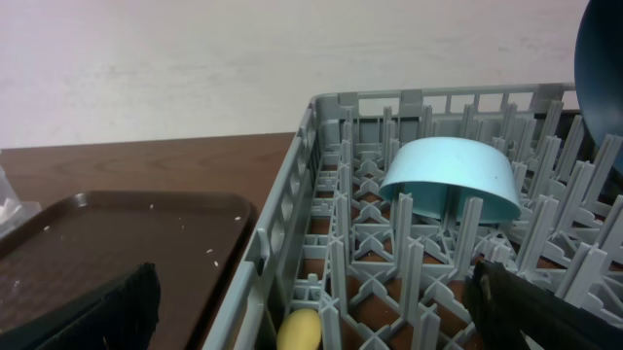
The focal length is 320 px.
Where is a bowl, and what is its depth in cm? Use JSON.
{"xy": [450, 179], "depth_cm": 23.4}
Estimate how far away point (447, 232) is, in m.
0.316
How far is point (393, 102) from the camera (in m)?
0.463
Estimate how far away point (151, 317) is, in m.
0.092
